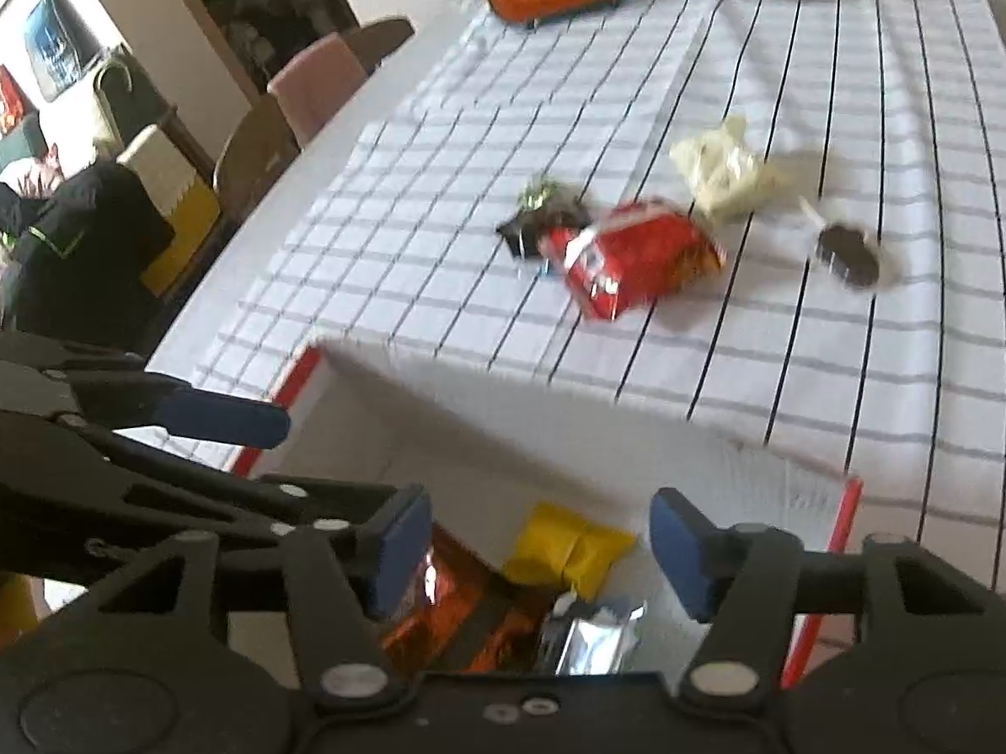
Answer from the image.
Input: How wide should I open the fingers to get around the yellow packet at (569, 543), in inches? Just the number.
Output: 2
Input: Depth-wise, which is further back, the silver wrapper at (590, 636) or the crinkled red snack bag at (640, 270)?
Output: crinkled red snack bag
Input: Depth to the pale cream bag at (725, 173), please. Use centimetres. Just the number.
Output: 42
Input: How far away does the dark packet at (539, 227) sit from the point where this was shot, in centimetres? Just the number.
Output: 44
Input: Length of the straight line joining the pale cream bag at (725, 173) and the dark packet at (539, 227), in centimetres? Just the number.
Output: 14
